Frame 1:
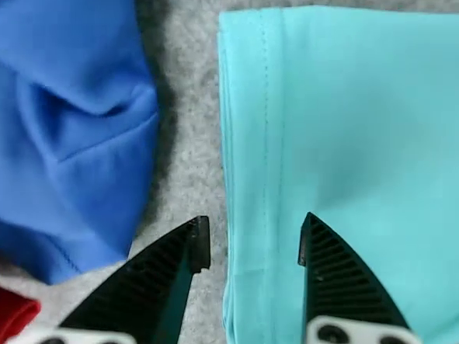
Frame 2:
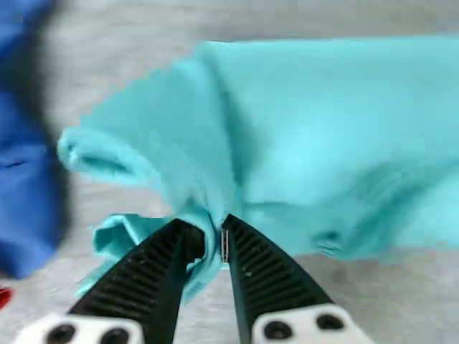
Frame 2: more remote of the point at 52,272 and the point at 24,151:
The point at 52,272.
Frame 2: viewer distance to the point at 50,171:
21 cm.
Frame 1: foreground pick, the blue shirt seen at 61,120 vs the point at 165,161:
The blue shirt seen at 61,120.
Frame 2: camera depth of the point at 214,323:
25 cm.
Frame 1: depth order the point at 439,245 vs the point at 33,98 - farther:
The point at 439,245.
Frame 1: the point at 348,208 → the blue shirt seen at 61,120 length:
11 cm.
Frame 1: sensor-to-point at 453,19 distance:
11 cm.
